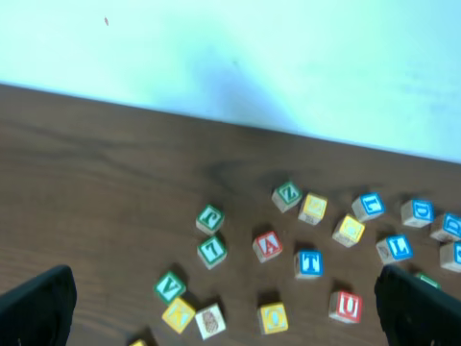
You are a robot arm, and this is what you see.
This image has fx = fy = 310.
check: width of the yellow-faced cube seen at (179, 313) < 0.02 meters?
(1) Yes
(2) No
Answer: (2)
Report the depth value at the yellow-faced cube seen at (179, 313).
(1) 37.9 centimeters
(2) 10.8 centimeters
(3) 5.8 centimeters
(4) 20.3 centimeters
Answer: (1)
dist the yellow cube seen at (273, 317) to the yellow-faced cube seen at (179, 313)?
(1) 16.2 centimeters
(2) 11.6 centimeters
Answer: (2)
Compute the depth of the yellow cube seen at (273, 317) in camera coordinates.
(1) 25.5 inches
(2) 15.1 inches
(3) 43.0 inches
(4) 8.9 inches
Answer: (2)
